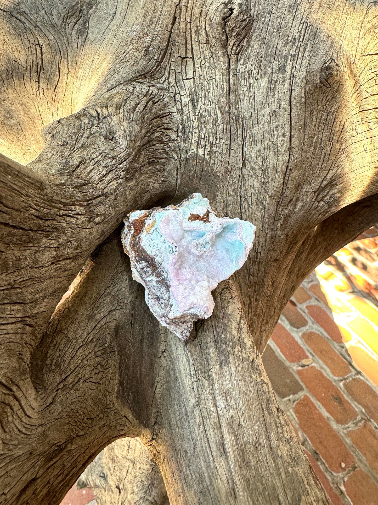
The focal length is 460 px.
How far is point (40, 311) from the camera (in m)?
0.43
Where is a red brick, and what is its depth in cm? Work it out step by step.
Pixel: (322, 435)
Endpoints: (298, 401), (345, 468)
Apparent span = √((345 − 298)² + (468 − 401)²) = 82 px
Real span ≈ 18.5 cm
Depth = focal length × real span ÷ apparent span = 460 × 18.5 ÷ 82 = 103.8 cm
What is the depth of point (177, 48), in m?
0.54
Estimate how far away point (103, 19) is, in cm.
60.3
